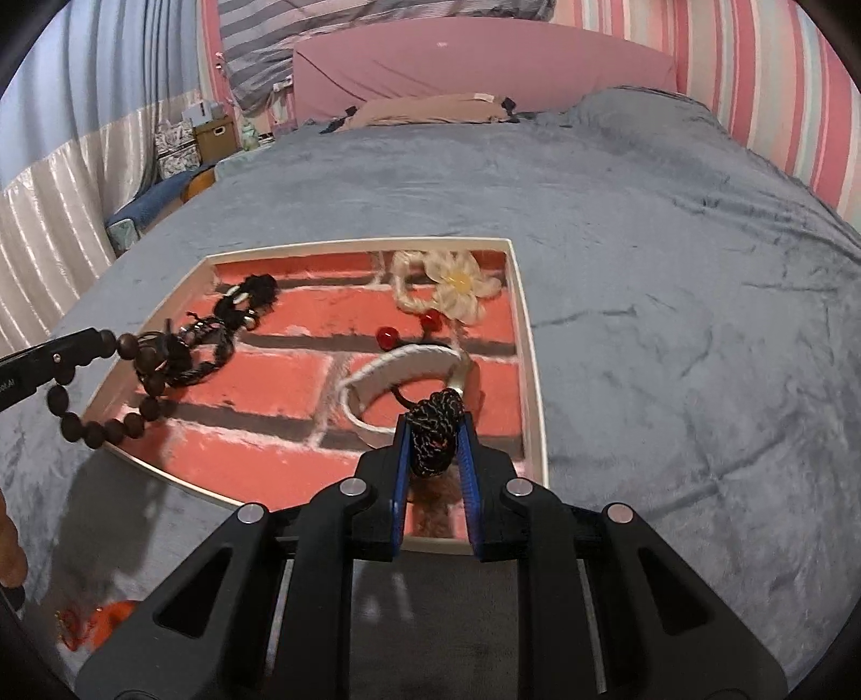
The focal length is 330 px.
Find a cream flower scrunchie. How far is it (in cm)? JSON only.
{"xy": [461, 282], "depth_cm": 25.2}
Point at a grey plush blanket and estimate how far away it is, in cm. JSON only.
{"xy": [694, 290], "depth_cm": 26.6}
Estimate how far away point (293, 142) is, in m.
0.990
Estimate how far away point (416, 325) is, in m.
0.249
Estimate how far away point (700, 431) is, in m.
0.160
